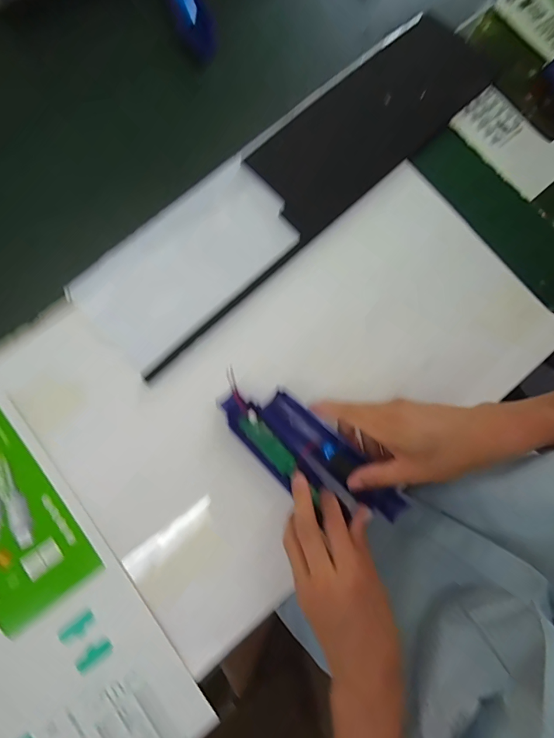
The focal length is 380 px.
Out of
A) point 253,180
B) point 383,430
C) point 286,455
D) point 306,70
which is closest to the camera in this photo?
point 383,430

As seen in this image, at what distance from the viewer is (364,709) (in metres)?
0.29

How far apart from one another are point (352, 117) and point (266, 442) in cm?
41.5

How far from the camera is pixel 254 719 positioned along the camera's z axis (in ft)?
2.01

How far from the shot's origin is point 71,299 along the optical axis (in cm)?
42.1

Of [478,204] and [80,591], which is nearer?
[80,591]

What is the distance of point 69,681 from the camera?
0.34 metres

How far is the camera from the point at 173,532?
37.6 centimetres

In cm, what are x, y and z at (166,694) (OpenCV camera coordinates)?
(-9.9, 29.1, 34.2)

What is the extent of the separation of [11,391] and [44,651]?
0.24 m

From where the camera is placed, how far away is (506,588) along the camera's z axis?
30.0 cm

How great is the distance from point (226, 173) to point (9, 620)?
513mm

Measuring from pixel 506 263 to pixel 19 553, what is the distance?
0.61m

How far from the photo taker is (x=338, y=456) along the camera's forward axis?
0.38 meters

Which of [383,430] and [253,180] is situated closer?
[383,430]

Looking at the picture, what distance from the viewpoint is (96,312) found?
41.6 centimetres

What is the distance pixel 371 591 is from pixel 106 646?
0.25 m

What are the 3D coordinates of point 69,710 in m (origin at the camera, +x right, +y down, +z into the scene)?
(-0.184, 0.302, 0.338)

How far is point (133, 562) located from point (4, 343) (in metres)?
0.27

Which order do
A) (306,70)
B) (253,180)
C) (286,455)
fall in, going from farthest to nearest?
(306,70) > (253,180) > (286,455)

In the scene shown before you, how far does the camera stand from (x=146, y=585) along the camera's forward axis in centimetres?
36.3

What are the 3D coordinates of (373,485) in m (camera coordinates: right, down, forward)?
(0.087, 0.106, 0.348)

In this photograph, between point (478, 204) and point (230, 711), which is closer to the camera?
point (478, 204)
